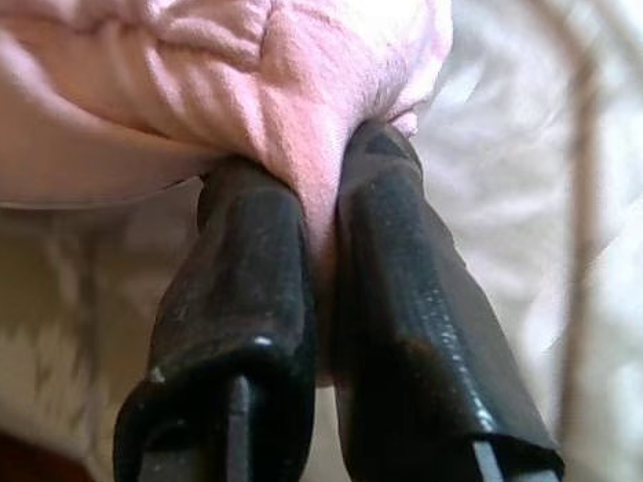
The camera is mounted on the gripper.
> Give the depth of the spot at [510, 157] relative to the camera. Measure in centimetres. Number only.
25.7
> Need depth of the spot at [576, 210] from the camera. Measure in centimetres. Number only.
24.6
> Can you tell me which is farther away, the spot at [598, 422] or the spot at [585, 164]?
spot at [585, 164]
> Find the distance between the spot at [599, 438] and the camera. Measure in centimetres. Number only.
20.4
> How far back from the lens is the spot at [464, 163], in centimetres? Number only.
25.5
> From where this photo was taken, how far away is the spot at [602, 98], in centimetres? Number only.
27.4
> Work out how far the spot at [464, 163] is from the spot at [602, 98]. Measure in centimetres. Number only.
8.3
> Work out how far the spot at [599, 438] is from the spot at [598, 422]. Measure in centimetres. Number only.
0.6
